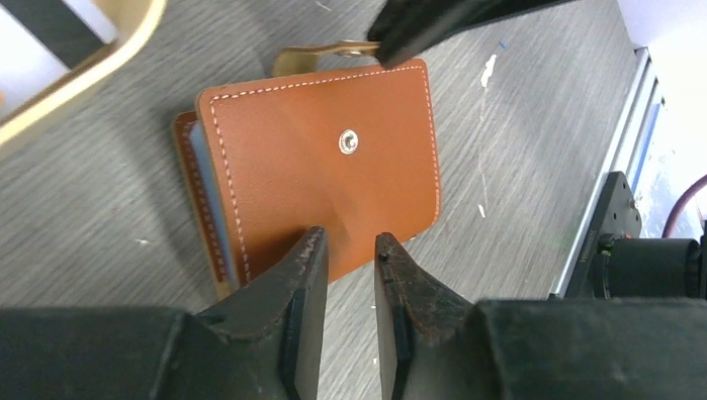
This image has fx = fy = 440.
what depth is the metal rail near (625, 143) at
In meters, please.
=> Close to 0.427 m.
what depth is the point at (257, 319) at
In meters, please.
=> Close to 0.074 m.
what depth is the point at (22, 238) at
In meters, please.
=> Close to 0.116 m.
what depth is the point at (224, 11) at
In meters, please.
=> Close to 0.157 m.
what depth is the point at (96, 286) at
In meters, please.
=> Close to 0.126 m.
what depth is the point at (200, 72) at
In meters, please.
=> Close to 0.150 m.
